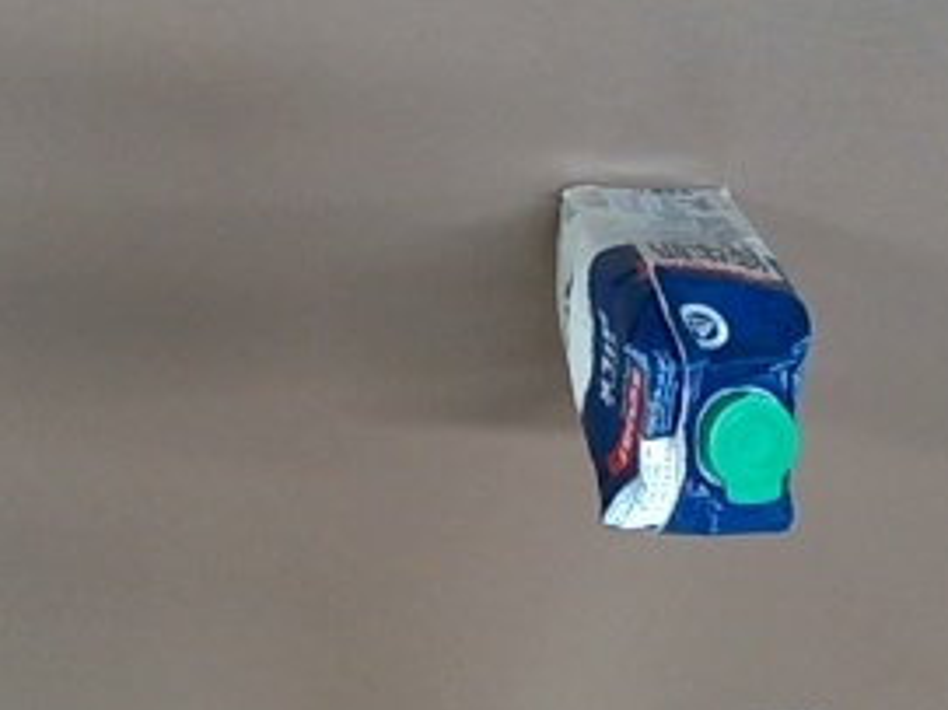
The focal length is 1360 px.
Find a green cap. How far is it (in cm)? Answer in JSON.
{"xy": [746, 435], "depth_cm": 42.3}
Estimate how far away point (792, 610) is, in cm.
67.2
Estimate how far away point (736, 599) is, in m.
0.672
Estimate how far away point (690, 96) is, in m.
0.607
